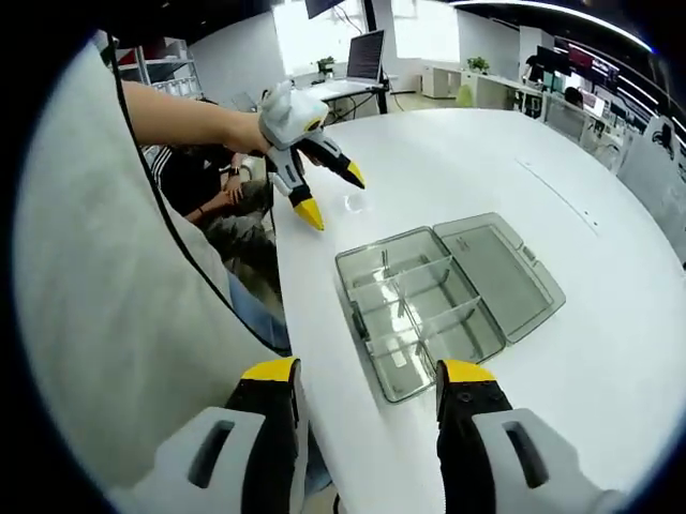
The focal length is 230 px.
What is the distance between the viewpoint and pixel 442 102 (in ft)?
10.648

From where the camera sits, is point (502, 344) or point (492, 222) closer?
point (502, 344)

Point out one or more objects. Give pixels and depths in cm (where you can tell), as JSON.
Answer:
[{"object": "white table", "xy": [450, 161], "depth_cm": 43.7}, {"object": "clear plastic compartment box", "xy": [413, 305]}]

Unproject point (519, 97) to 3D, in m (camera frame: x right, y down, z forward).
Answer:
(2.892, -2.954, 2.513)

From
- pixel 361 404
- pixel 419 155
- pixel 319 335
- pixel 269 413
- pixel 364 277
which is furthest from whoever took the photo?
pixel 419 155

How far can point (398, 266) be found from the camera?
283 mm

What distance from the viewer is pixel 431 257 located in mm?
271

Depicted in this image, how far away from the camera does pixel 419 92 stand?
366.7 centimetres

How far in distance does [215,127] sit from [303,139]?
5.38 inches

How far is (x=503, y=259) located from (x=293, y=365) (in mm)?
268

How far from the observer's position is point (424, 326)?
192 mm

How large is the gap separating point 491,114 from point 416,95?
4.062 m

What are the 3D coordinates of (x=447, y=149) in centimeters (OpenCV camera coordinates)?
(21.3, -27.1, 47.6)

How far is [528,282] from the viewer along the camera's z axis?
0.733 feet

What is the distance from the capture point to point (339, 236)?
1.083 ft

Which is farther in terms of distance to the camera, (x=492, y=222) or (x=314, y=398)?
(x=492, y=222)

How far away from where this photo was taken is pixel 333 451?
157 mm

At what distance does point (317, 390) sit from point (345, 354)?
48 millimetres
